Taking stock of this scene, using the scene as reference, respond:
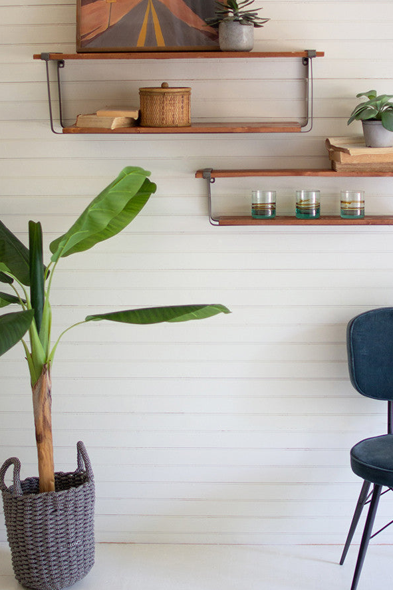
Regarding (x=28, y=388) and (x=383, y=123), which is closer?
(x=383, y=123)

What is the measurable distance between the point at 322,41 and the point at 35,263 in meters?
1.29

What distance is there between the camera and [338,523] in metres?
2.99

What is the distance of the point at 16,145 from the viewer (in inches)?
112

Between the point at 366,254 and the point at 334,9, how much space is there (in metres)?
0.89

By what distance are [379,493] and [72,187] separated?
1.55m

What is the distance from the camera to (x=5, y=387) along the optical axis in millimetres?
3017

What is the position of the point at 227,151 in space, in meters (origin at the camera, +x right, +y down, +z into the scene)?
(0.12, -0.53, 2.82)

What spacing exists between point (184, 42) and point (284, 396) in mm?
1365

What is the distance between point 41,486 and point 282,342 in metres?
1.04

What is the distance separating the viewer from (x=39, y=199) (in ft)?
9.46

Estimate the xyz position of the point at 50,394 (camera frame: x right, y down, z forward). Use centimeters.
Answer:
(-52, 35, 271)

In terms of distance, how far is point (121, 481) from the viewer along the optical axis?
3036mm

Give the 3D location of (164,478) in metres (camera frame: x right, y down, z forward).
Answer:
(-0.13, 0.73, 3.02)

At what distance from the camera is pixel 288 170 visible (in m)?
2.69

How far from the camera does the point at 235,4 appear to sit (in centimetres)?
254

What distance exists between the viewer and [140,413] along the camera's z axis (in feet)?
9.81

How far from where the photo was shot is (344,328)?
2.90 metres

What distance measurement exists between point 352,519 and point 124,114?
1.68 m
